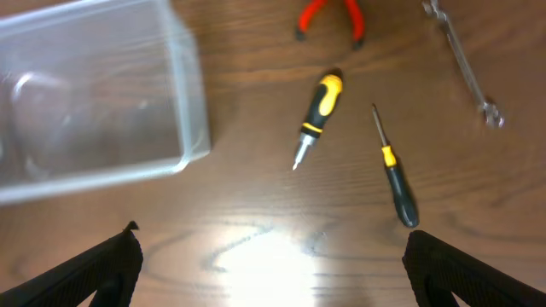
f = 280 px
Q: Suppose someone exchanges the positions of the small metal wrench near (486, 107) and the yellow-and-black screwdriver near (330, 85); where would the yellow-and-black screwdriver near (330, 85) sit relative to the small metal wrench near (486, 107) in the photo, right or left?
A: Right
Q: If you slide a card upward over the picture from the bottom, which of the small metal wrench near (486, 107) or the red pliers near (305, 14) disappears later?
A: The red pliers
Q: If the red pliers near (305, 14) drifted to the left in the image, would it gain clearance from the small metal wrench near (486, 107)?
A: Yes
